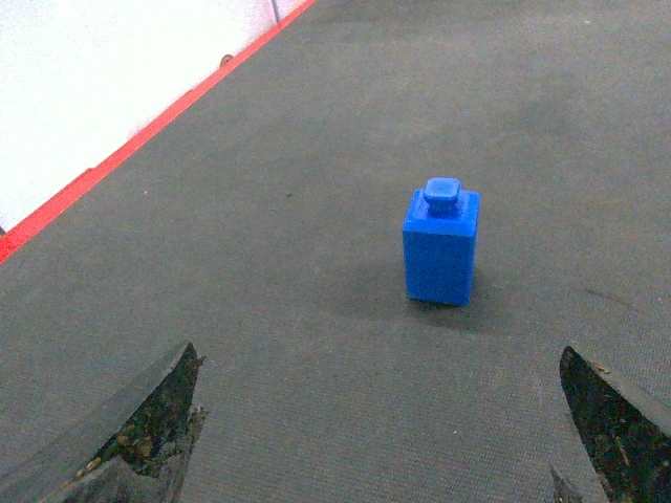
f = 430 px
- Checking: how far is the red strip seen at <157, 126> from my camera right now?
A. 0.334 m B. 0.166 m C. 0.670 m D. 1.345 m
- C
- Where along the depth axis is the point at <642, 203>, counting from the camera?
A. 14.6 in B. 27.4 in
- A
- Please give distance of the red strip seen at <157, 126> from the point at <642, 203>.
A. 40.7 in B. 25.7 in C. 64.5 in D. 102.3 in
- B
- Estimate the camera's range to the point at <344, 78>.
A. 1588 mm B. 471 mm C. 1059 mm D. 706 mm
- D
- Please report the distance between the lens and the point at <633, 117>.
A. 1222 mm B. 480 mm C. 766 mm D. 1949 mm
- B
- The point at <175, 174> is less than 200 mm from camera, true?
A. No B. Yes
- A
